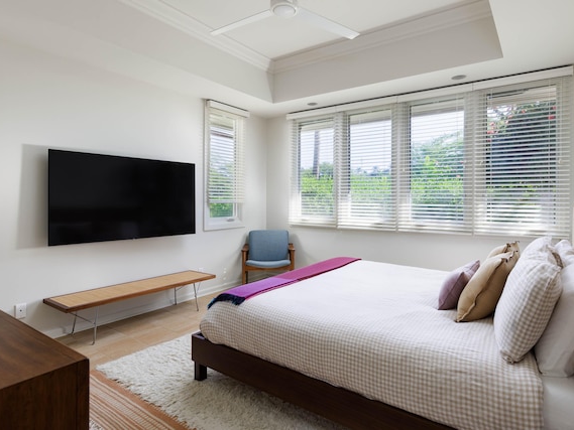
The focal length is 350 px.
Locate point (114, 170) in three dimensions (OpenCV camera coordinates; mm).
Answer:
(-1632, -419, 3368)

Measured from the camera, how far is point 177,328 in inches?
133

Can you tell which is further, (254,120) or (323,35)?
(254,120)

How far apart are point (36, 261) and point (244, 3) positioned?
2.82 meters

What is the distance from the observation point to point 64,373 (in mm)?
859

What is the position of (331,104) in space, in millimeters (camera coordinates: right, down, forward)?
(576, -1433, 4545)

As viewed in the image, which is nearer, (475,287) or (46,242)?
(475,287)

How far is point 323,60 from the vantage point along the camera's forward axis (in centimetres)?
403

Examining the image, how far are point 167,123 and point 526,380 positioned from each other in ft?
12.6

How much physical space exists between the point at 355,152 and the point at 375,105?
0.62 m

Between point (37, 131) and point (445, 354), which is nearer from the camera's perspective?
point (445, 354)

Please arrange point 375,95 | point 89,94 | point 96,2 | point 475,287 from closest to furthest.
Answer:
point 475,287
point 96,2
point 89,94
point 375,95

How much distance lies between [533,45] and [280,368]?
10.1 ft

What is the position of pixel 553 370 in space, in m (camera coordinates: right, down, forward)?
(1.01, 0.59, 1.31)

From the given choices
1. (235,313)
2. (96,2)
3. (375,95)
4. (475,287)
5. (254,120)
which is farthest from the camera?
(254,120)

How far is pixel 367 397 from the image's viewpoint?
1.61 m

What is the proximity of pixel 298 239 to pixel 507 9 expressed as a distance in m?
3.48

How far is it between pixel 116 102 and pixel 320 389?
10.6 feet

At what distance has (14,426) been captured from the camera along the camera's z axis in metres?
0.79

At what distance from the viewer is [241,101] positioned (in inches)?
172

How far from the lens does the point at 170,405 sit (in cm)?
210

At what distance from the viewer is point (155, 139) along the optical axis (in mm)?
3850

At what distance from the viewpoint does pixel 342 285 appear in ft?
8.56
